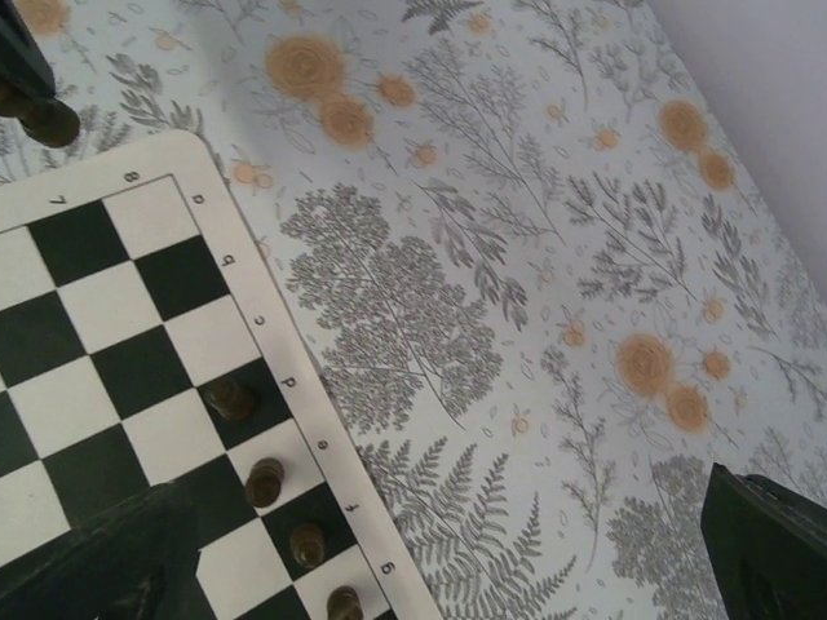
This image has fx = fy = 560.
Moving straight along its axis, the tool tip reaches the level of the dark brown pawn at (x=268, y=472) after 12cm.
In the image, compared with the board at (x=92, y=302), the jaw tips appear lower.
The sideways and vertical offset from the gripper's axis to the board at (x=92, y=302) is 19cm left and 4cm down.
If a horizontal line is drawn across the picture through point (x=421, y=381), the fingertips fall below it.
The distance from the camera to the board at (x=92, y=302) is 28cm.
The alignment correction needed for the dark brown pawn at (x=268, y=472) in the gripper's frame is 9cm left and 10cm down.
